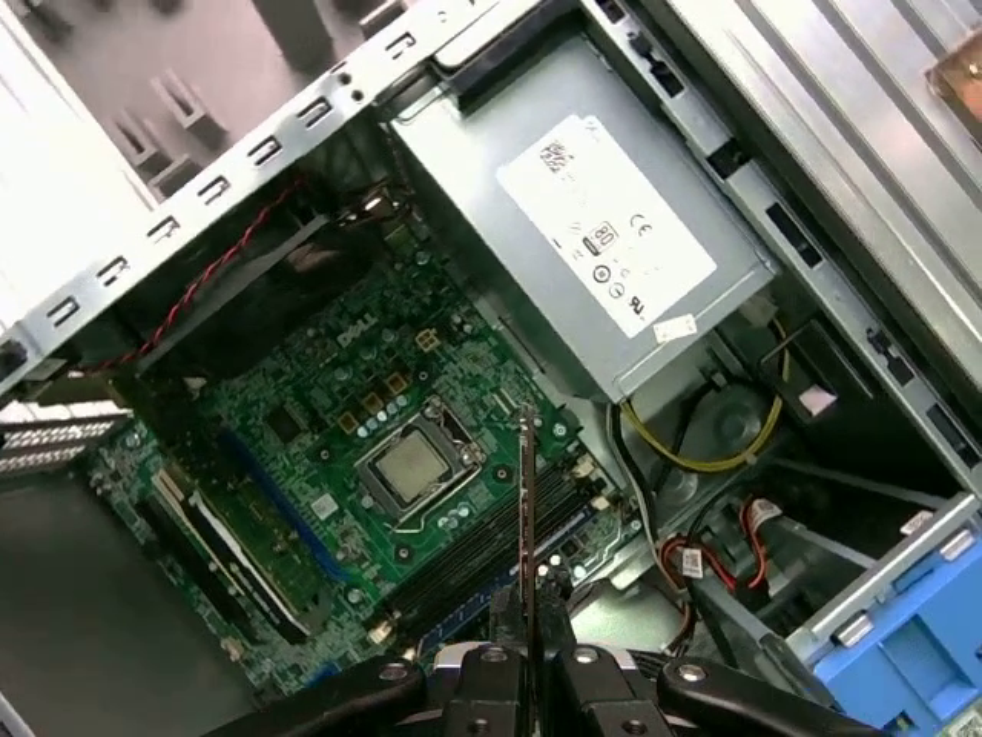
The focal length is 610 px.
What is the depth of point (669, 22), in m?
0.21
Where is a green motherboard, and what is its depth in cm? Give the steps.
Location: (322, 495)
Endpoints: (170, 578), (531, 380)
Size in the image = √((531 − 170)² + (578 − 380)²) = 412 px
Physical size ≈ 24.6 cm
Depth = focal length × physical size / size in the image = 610 × 24.6 / 412 = 36.4 cm
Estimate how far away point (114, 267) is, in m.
0.20
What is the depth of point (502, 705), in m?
0.09
